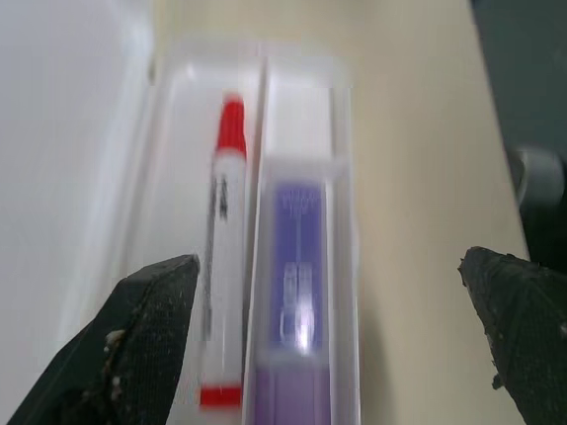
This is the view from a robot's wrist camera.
gripper aperture needed for the red marker at (221, 281)? Report lengths in mm. 15 mm.
i need the depth for the red marker at (221, 281)
Report lengths in mm. 152 mm.
